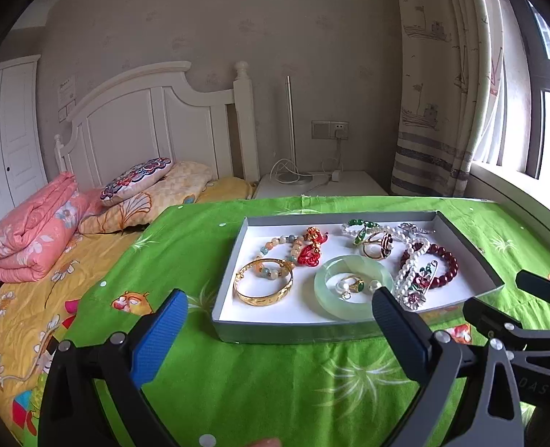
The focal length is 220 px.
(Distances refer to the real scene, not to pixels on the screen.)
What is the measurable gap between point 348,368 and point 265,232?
0.198 metres

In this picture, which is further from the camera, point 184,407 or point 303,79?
point 303,79

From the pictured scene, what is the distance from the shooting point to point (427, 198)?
38.3cm

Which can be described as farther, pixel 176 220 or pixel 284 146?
pixel 284 146

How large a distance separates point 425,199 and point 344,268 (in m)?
0.299

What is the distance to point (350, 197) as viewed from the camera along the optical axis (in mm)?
397

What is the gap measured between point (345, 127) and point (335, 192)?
383mm

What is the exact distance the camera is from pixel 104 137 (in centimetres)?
97.5

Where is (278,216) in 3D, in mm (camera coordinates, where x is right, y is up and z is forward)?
(5, 10, 297)

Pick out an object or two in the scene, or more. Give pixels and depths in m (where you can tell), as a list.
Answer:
- pastel bead bracelet (281, 243)
- dark red bead bracelet (444, 264)
- flower brooch (413, 299): 0.170 m
- pale green jade bangle (353, 288)
- grey shallow box (287, 332): 0.151 m
- pearl strand (408, 264)

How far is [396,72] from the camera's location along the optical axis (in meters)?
0.774

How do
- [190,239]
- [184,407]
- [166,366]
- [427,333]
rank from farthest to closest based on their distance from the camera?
[190,239] → [166,366] → [184,407] → [427,333]

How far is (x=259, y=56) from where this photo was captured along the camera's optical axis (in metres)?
0.813

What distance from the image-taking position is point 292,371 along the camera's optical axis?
0.463 ft

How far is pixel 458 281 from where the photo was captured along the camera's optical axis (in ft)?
0.614

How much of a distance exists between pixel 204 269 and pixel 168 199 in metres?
0.585

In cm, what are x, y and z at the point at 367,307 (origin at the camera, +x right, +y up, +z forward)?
(7.6, -7.0, 16.5)

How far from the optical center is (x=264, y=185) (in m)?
0.936
